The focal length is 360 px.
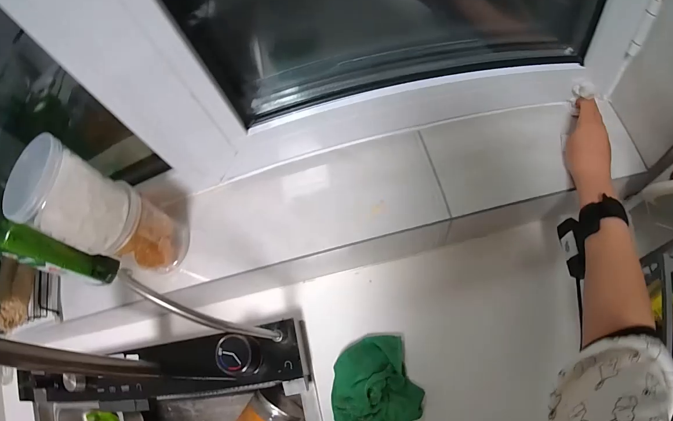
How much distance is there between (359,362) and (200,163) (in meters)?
0.314

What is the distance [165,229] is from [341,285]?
246mm

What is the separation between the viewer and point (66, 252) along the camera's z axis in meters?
0.356

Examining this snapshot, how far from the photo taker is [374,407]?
380mm

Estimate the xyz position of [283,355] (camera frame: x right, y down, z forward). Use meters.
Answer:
(-0.066, 0.180, 0.414)

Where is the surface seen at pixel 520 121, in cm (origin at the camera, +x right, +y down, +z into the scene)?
(24.4, -12.6, 42.0)

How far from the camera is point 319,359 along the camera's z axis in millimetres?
440

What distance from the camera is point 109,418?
0.556 m

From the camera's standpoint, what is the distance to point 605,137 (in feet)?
1.125

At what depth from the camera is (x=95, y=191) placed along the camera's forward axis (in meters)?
0.285

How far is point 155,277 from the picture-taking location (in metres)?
0.418

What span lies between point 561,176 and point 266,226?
1.295 feet

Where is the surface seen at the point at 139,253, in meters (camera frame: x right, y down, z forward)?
(-0.242, 0.046, 0.386)

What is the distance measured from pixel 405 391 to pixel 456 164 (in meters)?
0.288

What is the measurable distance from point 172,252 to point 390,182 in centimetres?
29.4

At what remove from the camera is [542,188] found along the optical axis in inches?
16.04

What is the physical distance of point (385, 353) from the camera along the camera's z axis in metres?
0.409

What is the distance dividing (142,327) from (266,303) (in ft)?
0.660
